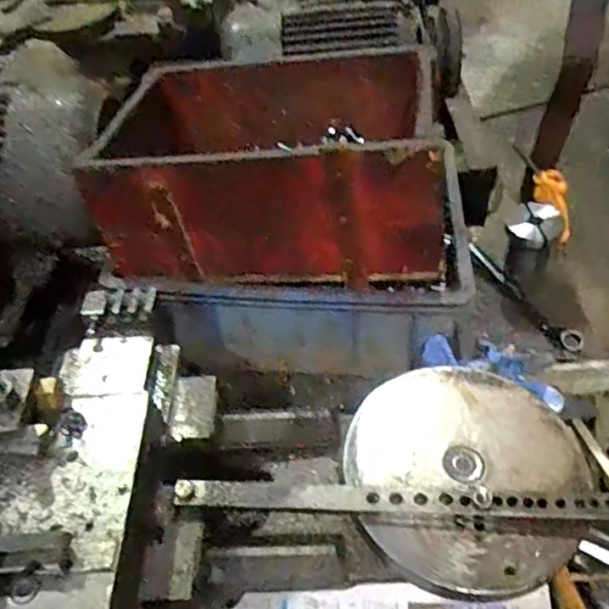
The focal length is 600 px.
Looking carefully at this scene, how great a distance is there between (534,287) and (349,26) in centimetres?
46.3

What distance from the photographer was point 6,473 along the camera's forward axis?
43.7 cm

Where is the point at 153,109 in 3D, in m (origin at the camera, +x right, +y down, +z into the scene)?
(-0.173, -0.222, 0.684)

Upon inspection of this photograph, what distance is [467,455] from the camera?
496mm

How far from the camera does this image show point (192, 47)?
111.1 centimetres

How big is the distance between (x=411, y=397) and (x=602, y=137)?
2.290m

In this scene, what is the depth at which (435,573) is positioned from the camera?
0.429m

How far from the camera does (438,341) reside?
65.3 centimetres

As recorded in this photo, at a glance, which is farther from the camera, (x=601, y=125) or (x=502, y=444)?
(x=601, y=125)

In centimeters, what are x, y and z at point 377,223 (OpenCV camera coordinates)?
(7.0, -7.7, 56.8)

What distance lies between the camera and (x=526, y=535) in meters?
0.442

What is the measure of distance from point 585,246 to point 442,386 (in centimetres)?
229.4

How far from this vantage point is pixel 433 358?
0.651m

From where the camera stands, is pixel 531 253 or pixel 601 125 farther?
pixel 601 125

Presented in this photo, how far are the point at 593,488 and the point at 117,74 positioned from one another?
1.310 meters

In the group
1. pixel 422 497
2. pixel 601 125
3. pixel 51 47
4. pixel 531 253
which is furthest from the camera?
pixel 601 125

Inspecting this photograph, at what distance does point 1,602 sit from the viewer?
14.76 inches

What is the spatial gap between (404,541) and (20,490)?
0.282 meters

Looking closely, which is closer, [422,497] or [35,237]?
[422,497]

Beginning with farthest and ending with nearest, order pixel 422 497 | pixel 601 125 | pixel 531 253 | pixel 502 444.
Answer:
pixel 601 125, pixel 531 253, pixel 502 444, pixel 422 497

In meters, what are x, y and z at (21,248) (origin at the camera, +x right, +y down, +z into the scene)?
(-0.330, -0.065, 0.698)

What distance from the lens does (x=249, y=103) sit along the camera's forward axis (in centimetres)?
75.7

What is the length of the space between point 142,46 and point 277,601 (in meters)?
1.252
